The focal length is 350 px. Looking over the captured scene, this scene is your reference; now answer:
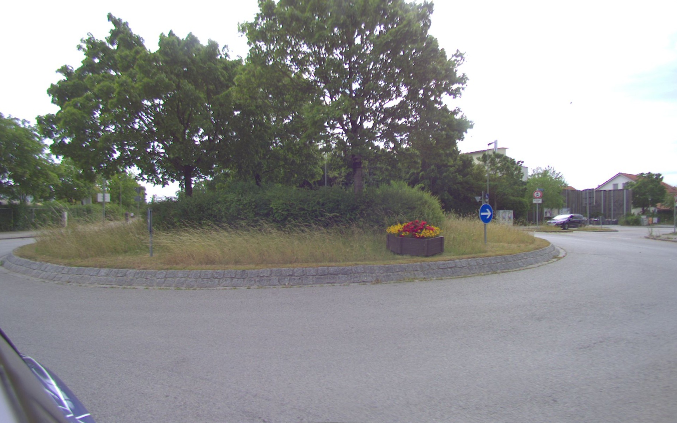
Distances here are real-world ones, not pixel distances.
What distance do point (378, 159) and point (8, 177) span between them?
92.5ft

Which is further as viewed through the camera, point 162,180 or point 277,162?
point 277,162

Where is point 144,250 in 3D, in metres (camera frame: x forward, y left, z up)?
(7.95, 4.27, -0.88)

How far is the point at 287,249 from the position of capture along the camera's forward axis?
24.2 feet

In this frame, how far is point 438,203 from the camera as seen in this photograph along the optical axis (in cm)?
1353

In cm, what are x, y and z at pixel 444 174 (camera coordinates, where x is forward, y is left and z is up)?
(3399, -1076, 338)

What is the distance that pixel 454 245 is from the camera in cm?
876

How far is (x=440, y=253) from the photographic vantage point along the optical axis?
7.37 meters

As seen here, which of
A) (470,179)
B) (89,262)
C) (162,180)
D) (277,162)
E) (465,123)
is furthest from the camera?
(470,179)

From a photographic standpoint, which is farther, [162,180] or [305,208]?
[162,180]

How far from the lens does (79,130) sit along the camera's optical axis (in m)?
10.6

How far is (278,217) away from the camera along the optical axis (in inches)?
434

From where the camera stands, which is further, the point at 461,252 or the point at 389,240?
the point at 389,240

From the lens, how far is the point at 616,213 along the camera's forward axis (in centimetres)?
5353

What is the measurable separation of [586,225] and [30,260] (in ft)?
121

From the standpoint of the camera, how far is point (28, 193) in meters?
31.9

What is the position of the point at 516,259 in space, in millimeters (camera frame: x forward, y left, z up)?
(8204, -4282, -1122)

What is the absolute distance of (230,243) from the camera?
24.7ft

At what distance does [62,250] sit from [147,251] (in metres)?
2.15

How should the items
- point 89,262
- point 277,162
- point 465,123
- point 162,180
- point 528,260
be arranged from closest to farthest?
point 89,262
point 528,260
point 465,123
point 162,180
point 277,162

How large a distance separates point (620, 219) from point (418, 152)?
57351mm

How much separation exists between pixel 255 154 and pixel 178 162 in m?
4.37

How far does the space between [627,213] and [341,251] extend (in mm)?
61344
